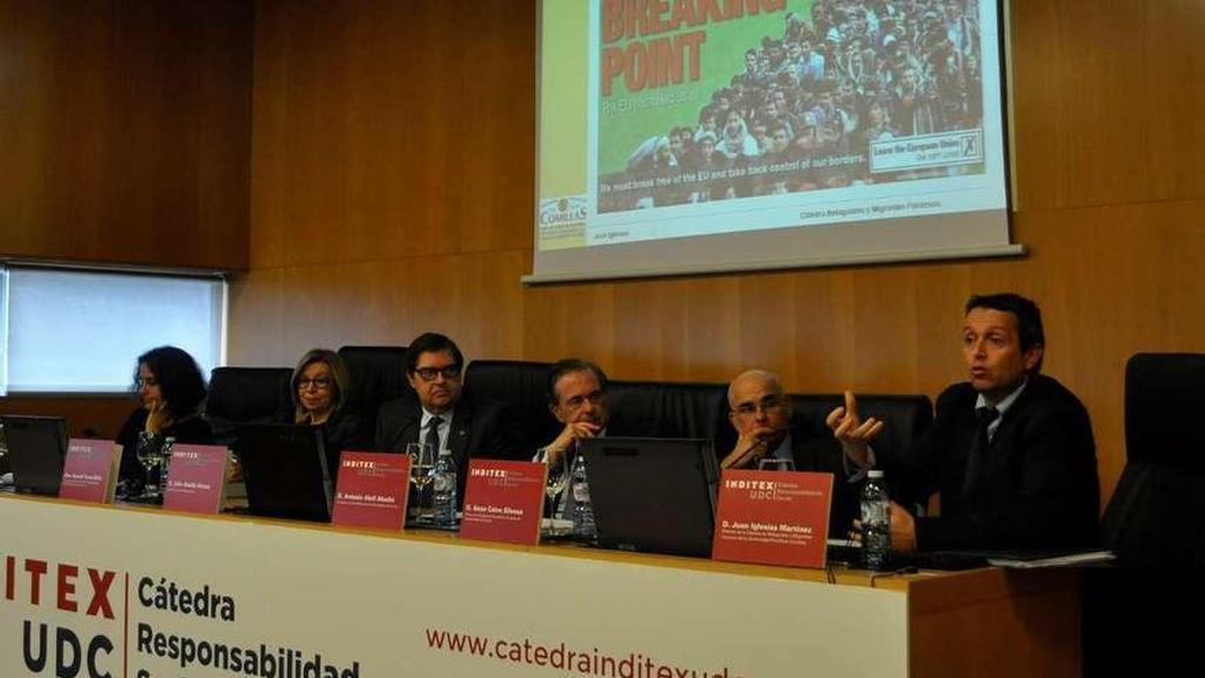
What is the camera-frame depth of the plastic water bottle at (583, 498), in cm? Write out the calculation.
Edge pixels: (577, 455), (588, 542)
Actual size across the line of sight ≈ 16.3 cm
Size in the image = sqrt((588 - 577)^2 + (542 - 455)^2) = 88 px
Focal length ≈ 1250 px
Depth = focal length * actual size / size in the image = 1250 * 16.3 / 88 = 231.5 cm
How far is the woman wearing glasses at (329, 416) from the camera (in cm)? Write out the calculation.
Edge pixels: (310, 351), (355, 451)
Actual size across the line of sight ≈ 33.1 cm
Size in the image = sqrt((355 - 310)^2 + (451 - 351)^2) = 110 px
Depth = focal length * actual size / size in the image = 1250 * 33.1 / 110 = 376.1 cm
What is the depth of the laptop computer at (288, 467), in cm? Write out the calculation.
Edge pixels: (242, 475), (331, 475)
Actual size across the line of sight ≈ 18.0 cm
Size in the image = 331 - 242 = 89 px
Depth = focal length * actual size / size in the image = 1250 * 18.0 / 89 = 252.8 cm
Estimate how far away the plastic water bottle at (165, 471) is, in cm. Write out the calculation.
Edge pixels: (173, 437), (161, 501)
Actual size across the line of sight ≈ 16.2 cm
Size in the image = sqrt((173 - 161)^2 + (501 - 437)^2) = 65 px
Depth = focal length * actual size / size in the image = 1250 * 16.2 / 65 = 311.5 cm
